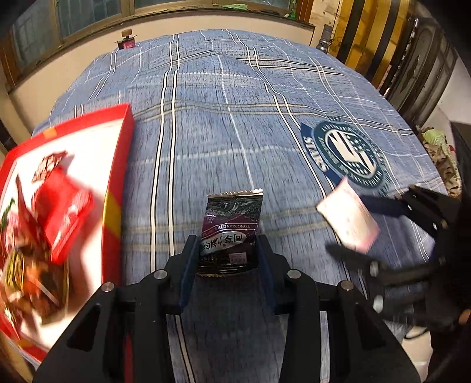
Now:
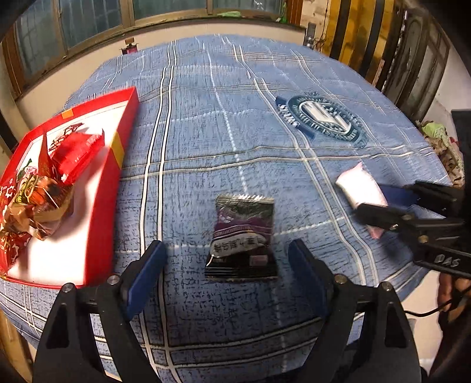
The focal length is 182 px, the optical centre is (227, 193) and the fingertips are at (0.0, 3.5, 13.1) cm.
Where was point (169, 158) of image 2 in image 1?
[179, 222]
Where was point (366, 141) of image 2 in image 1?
[388, 185]
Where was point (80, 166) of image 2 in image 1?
[70, 239]
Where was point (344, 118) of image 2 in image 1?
[368, 154]
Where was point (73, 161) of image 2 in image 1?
[59, 233]
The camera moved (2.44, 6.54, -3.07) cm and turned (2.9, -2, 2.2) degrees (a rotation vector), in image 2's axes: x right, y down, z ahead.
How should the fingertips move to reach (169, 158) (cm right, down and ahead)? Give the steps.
Same point in image 1: (179, 222)
Lens distortion: small
With the camera's turn undone = (179, 222) rotated by (-2.9, 2, -2.2) degrees = (187, 233)
Disparity in y = 233 - 158 = 75 px
Pixels from centre = 233 - 193 = 40 px
Depth = (focal length · move down - pixels from centre · move ahead) / disparity = (182 · 6.54 - 40 · (-3.07)) / 75 = (1190.28 - (-122.8)) / 75 = 1313.08 / 75 = 17.5 cm
Right of the camera ≈ -5.9 cm
Down from the camera ≈ -3.5 cm
From the fingertips = (right, down, depth) - fingertips = (-5.9, -3.5, 17.5) - (0.0, 3.5, 13.1) = (-5.9, -7.0, 4.4) cm
Between the fingers? no
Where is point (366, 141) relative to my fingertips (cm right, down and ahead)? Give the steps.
Same point in image 1: (388, 185)
Lens distortion: too large to triangulate
Depth ≈ 20.2 cm
Right of the camera ≈ 20.6 cm
Down from the camera ≈ -7.6 cm
From the fingertips = (right, down, depth) - fingertips = (20.6, -7.6, 20.2) - (0.0, 3.5, 13.1) = (20.6, -11.1, 7.1) cm
Between the fingers? no
